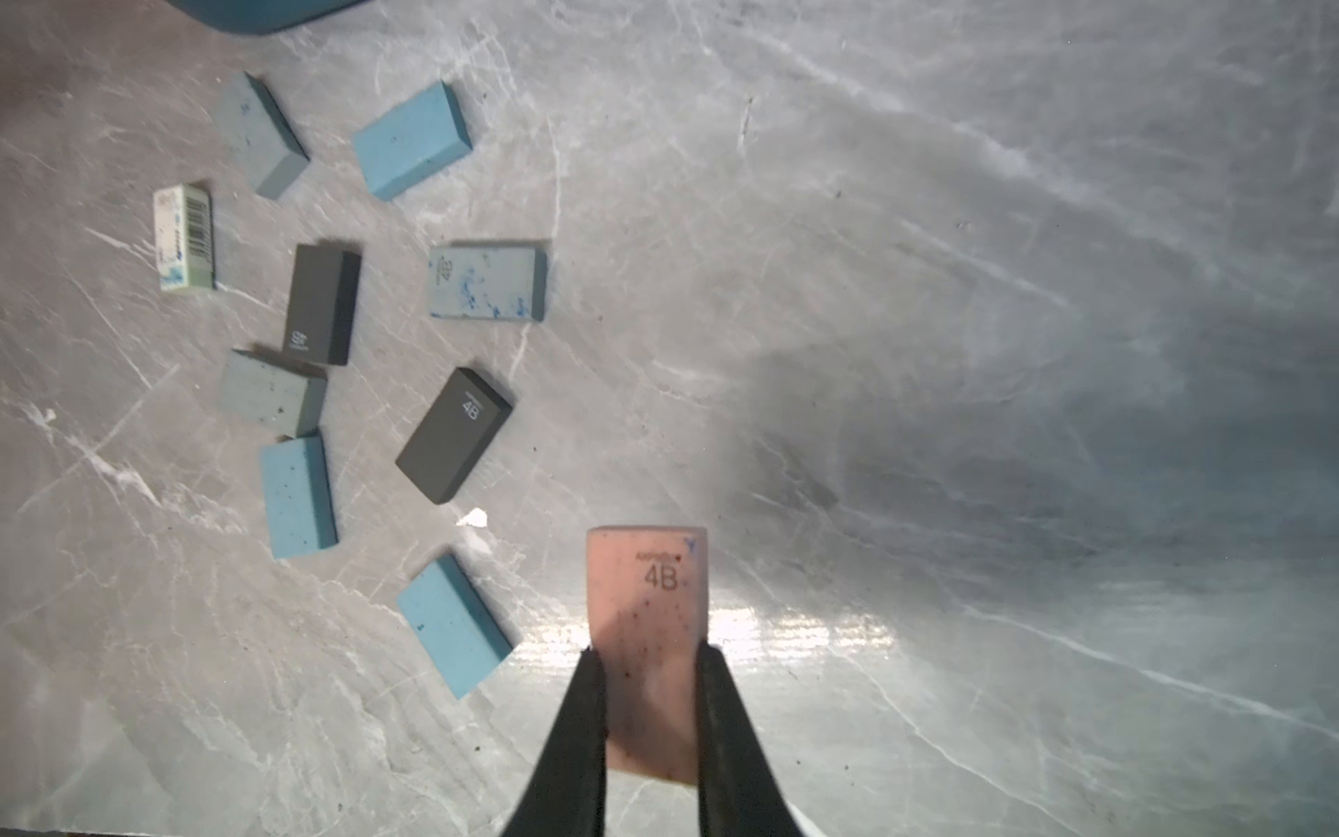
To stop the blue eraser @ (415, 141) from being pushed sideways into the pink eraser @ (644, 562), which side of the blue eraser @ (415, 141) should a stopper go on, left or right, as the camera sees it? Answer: Right
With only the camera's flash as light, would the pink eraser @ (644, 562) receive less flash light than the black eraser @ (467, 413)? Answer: No
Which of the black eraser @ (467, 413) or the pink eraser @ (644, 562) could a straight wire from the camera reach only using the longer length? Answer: The black eraser
